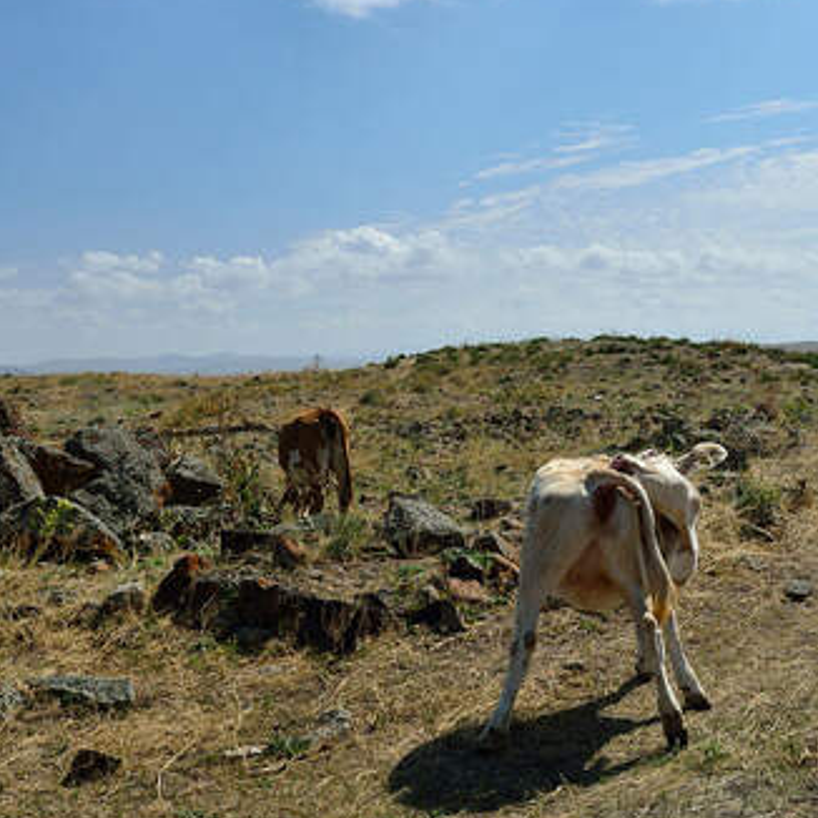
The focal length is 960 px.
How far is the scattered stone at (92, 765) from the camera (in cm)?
470.3
